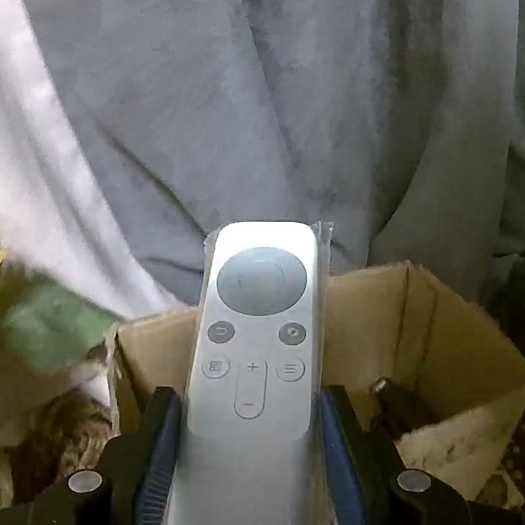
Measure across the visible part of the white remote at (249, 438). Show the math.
Physical size ≈ 3.5 cm
Endpoints: (181, 433), (313, 444)
Size in the image = √((313 - 181)² + (444 - 433)²) = 132 px
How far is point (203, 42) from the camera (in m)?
0.215
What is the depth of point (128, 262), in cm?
38.4
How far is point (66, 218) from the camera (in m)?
0.301
